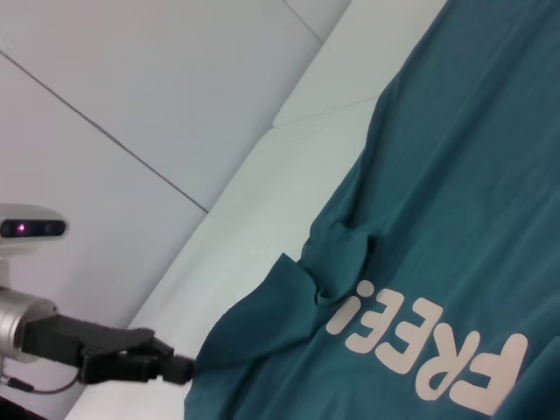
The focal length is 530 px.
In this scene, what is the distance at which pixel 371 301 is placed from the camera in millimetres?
414

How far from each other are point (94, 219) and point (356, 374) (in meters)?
0.57

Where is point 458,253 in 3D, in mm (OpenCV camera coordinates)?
(122, 29, 374)

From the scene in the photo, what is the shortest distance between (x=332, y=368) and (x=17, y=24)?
0.67m

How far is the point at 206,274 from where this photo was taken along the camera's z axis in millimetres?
728

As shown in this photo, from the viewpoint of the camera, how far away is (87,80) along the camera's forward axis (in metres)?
0.80

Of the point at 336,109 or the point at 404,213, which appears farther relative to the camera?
the point at 336,109

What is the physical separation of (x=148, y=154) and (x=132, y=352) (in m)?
0.45

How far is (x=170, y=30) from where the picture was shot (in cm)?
85.4

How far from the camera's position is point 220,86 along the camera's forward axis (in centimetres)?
89.7

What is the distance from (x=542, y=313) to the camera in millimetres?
295

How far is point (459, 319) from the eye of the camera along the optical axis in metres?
0.34

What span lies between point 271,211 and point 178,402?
25.6cm

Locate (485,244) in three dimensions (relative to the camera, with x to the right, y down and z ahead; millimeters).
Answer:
(135, 22, 360)

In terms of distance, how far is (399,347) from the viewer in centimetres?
36.3

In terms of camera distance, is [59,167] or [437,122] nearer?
[437,122]
